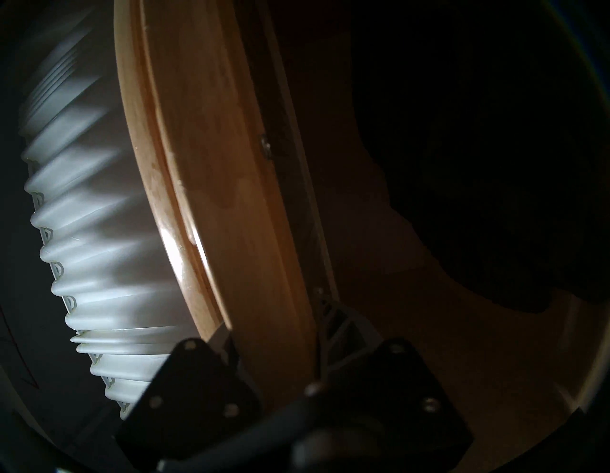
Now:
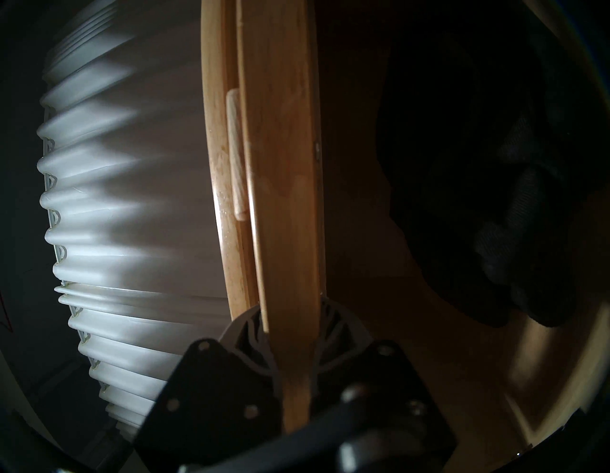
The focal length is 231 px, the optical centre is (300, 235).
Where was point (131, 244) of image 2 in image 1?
[136, 282]
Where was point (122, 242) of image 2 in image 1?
[127, 282]
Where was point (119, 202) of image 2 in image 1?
[116, 243]
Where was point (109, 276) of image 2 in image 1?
[120, 318]
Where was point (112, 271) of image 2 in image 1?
[123, 313]
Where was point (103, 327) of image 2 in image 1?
[124, 369]
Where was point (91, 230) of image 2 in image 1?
[95, 275]
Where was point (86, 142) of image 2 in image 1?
[73, 189]
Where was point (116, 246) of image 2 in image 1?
[121, 287]
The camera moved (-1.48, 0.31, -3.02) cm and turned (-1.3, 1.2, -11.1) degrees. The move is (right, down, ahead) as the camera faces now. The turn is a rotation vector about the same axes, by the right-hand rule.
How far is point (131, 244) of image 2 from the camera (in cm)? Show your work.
In image 1: (136, 282)
Lens distortion: too large to triangulate
Depth ≈ 108.2 cm
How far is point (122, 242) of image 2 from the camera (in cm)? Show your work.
In image 1: (127, 282)
Lens distortion: too large to triangulate
Depth ≈ 108.7 cm
